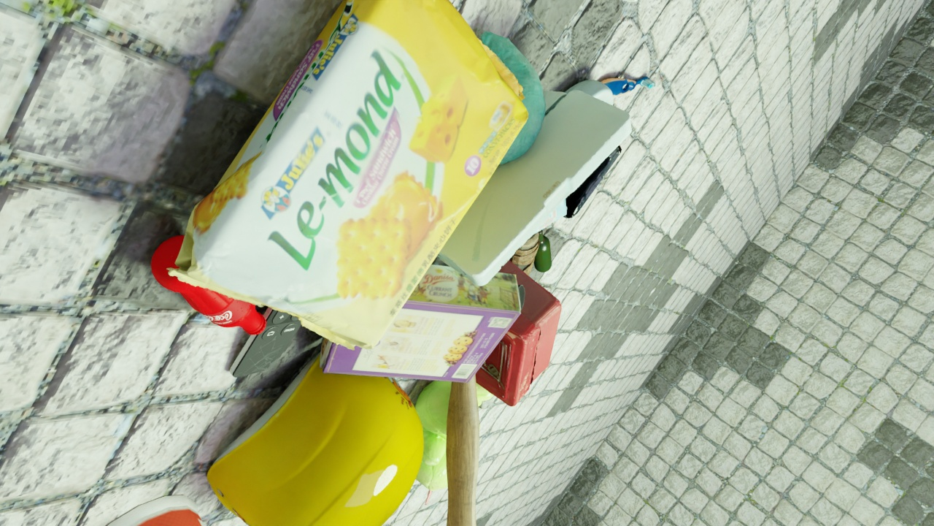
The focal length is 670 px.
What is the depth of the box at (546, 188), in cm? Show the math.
Edges: (599, 98), (473, 282)
Real size across the line of sight ≈ 19.2 cm
Size in the image = √((599 − 473)² + (282 − 98)²) = 223 px
Depth = focal length × real size ÷ size in the image = 670 × 19.2 ÷ 223 = 57.7 cm
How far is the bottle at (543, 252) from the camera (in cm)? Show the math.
Edges: (541, 232), (541, 272)
Real size across the line of sight ≈ 5.4 cm
Size in the image = 272 − 232 = 40 px
Depth = focal length × real size ÷ size in the image = 670 × 5.4 ÷ 40 = 90.5 cm
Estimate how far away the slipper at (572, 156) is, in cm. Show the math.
Edges: (593, 80), (545, 229)
Real size across the line of sight ≈ 16.6 cm
Size in the image = √((593 − 545)² + (229 − 80)²) = 157 px
Depth = focal length × real size ÷ size in the image = 670 × 16.6 ÷ 157 = 70.8 cm
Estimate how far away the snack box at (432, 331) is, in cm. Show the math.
Edges: (323, 371), (515, 277)
Real size across the line of sight ≈ 19.0 cm
Size in the image = √((515 − 323)² + (371 − 277)²) = 214 px
Depth = focal length × real size ÷ size in the image = 670 × 19.0 ÷ 214 = 59.5 cm
